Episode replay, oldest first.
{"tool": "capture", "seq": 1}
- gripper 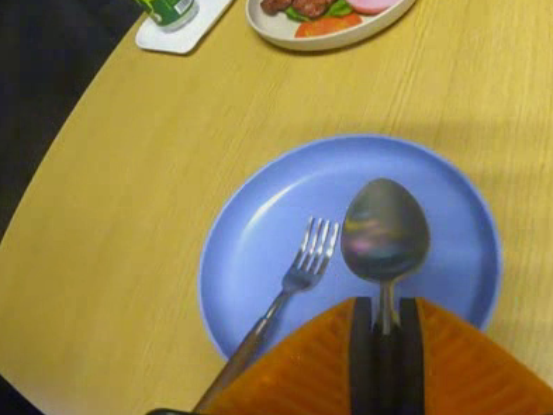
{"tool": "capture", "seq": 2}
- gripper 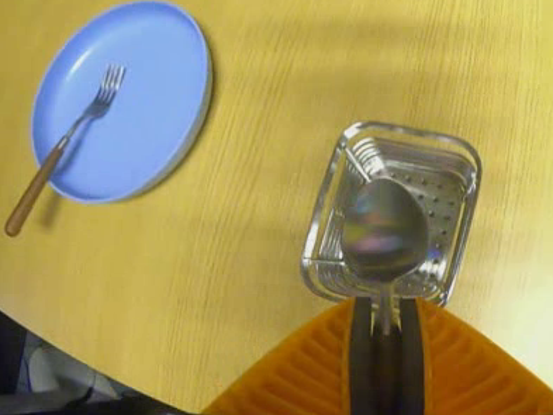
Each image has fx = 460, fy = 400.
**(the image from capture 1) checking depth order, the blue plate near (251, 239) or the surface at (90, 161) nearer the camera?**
When the blue plate near (251, 239) and the surface at (90, 161) are compared by distance to the camera, the closer is the blue plate near (251, 239).

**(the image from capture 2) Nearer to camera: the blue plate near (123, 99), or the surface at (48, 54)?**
Weighing the blue plate near (123, 99) against the surface at (48, 54) for camera distance, the nearer is the blue plate near (123, 99).

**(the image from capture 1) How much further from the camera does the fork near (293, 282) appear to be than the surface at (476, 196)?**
The difference in camera distance, the fork near (293, 282) minus the surface at (476, 196), is 5.1 cm.

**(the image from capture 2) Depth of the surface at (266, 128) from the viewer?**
The camera depth at the surface at (266, 128) is 34.9 cm.

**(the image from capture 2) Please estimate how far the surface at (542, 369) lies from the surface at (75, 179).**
The segment joining the surface at (542, 369) and the surface at (75, 179) has a length of 40.6 cm.

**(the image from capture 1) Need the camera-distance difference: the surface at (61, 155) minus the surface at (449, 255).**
The range offset of the surface at (61, 155) beyond the surface at (449, 255) is 28.3 cm.

